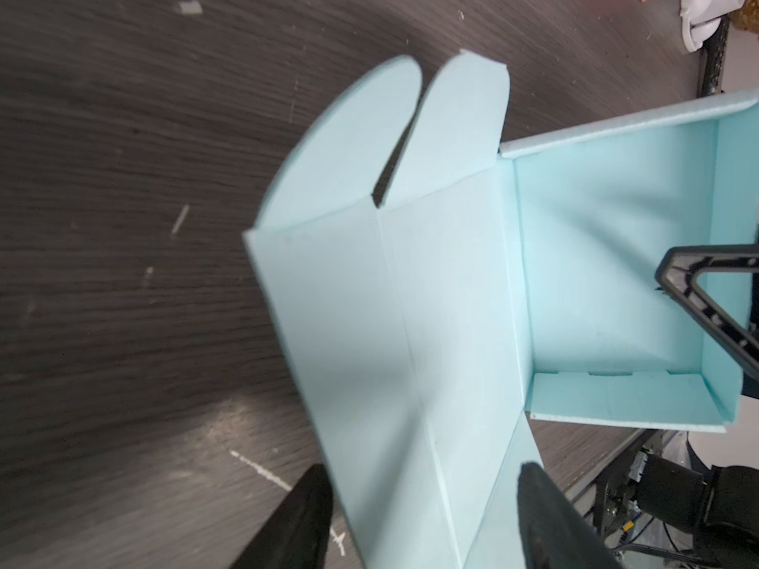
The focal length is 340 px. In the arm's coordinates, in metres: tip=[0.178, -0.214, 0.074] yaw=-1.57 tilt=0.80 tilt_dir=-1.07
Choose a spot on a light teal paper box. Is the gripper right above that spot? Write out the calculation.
Light teal paper box: pixel (468, 304)
Where the gripper would land: (320, 411)
Offset right in the image: about 0.061 m
Offset up in the image: about 0.037 m
Image right, in the arm's axes = (cos(yaw), sin(yaw)) = (cos(-1.57), sin(-1.57)) = (0.001, -1.000)
Image up, in the arm's axes = (-sin(yaw), cos(yaw)) = (1.000, 0.001)
Move = offset right * image right + offset up * image up = 0.061 * (0.001, -1.000) + 0.037 * (1.000, 0.001) = (0.037, -0.061) m
Target = tip + move = (0.178, -0.214) + (0.037, -0.061) = (0.215, -0.275) m
Length of the move = sqrt(0.037^2 + (-0.061)^2) = 0.071 m
Lined up (within 0.02 m)? 0.071 >= 0.02, so no
